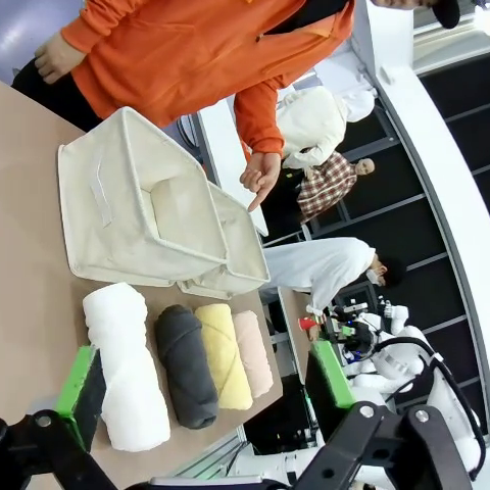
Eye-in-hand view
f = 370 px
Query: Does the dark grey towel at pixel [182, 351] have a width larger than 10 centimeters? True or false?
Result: False.
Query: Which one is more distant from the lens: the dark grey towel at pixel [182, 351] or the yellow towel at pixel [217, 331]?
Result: The yellow towel.
